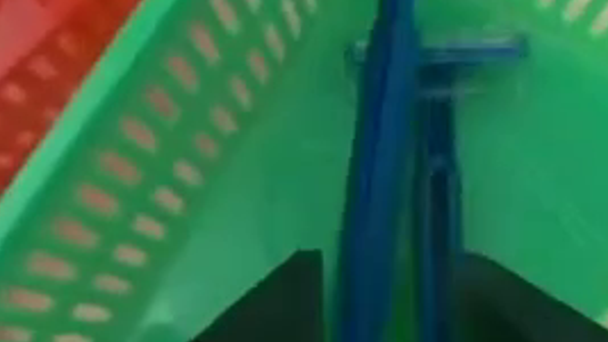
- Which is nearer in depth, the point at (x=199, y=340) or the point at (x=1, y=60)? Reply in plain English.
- The point at (x=199, y=340) is closer.
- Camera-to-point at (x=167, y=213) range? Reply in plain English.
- 163 mm or so.
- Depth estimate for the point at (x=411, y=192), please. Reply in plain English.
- About 165 mm.
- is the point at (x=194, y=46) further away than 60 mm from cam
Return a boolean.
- true
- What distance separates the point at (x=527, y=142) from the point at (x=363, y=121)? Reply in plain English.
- It comes to 41 mm.
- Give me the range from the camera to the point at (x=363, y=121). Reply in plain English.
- Around 159 mm.
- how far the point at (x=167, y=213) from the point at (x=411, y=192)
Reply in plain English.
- Somewhere around 54 mm.
